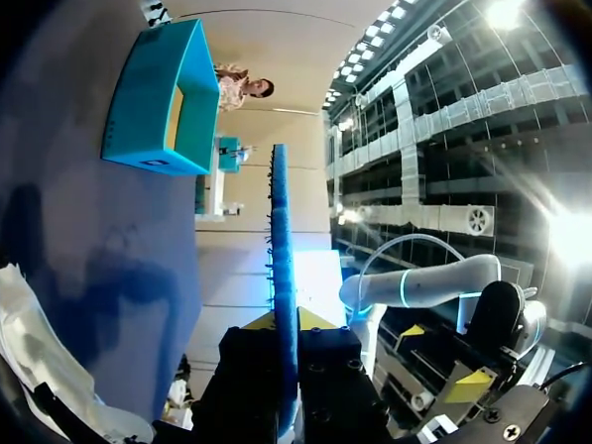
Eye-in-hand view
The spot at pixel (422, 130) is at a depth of 3.437 m.
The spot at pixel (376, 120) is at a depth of 4.818 m.
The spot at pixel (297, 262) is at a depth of 1.868 m.
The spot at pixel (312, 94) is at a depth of 2.316 m.
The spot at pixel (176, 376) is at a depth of 1.551 m.
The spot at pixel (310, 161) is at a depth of 2.492 m.
